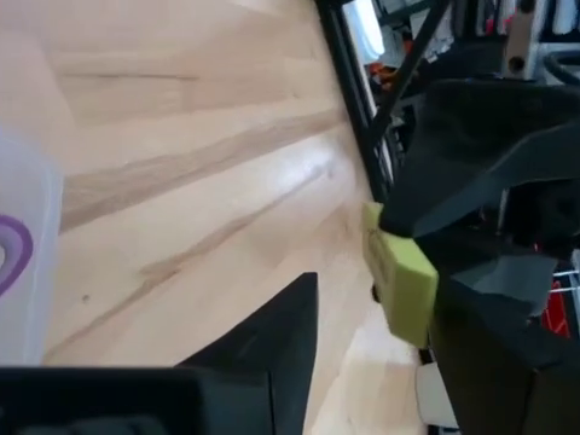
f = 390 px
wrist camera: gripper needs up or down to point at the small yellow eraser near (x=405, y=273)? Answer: Up.
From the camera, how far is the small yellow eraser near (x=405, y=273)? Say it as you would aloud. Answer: Nine centimetres.
